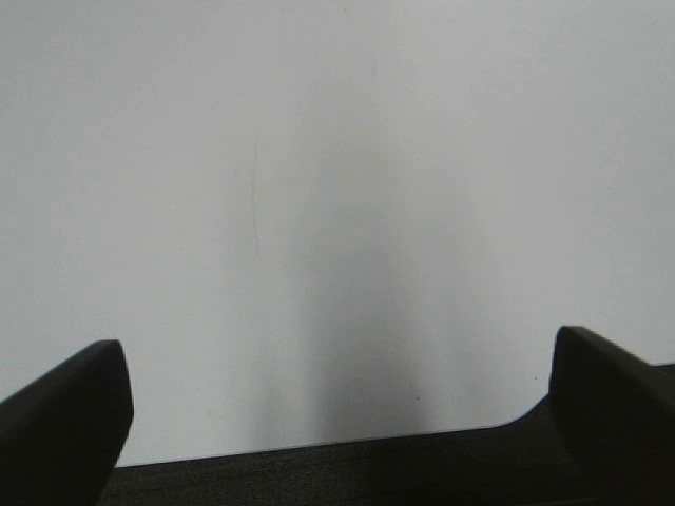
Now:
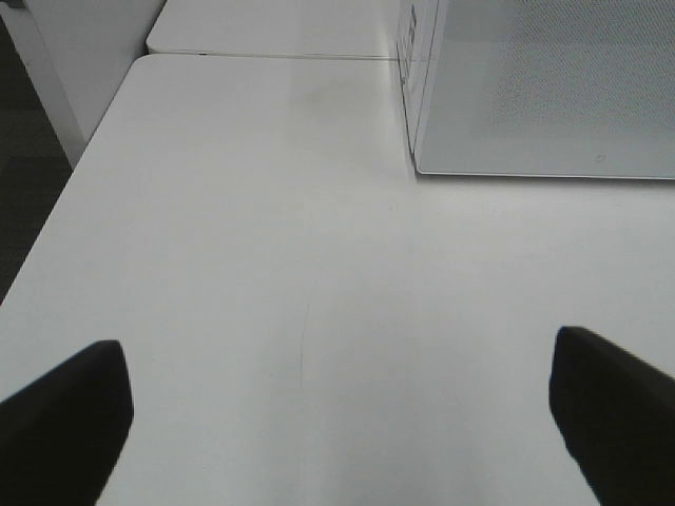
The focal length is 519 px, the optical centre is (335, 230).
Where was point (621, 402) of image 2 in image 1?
on the gripper
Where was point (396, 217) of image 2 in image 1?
[357, 30]
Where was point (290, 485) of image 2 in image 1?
[264, 370]
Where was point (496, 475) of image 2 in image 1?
[480, 333]
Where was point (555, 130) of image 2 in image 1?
out of view
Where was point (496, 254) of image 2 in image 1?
[482, 69]
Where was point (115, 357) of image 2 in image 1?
on the gripper
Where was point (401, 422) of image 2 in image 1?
[378, 288]
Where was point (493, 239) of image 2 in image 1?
[478, 49]
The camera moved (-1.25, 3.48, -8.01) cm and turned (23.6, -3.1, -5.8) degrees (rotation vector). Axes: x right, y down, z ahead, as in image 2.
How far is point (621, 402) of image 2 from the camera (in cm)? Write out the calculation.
Same point in image 1: it moves with the camera, so can't triangulate
Estimated depth ~ 9.5 cm
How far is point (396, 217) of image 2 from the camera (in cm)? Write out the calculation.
Same point in image 1: (357, 30)
Lens distortion: small
Corrected for the turn = (357, 30) rotated by (-23.6, 3.1, 5.8) degrees = (392, 257)
Disparity in y = 257 - 217 = 40 px
Pixels from centre = 257 - 230 = 27 px
Depth = (focal length * move down - pixels from centre * move ahead) / disparity = (519 * 3.48 - 27 * (-8.01)) / 40 = (1806.12 - (-216.27)) / 40 = 2022.39 / 40 = 50.6 cm
